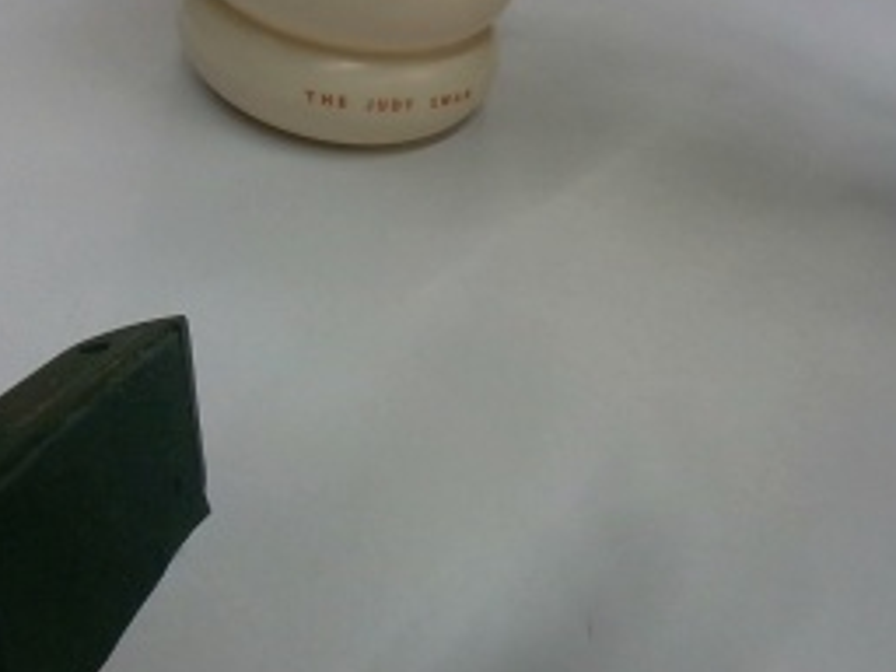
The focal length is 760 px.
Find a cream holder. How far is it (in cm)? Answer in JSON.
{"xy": [337, 15], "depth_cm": 20.1}
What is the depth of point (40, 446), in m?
0.06
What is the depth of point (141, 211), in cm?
20.0
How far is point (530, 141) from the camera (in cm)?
26.7
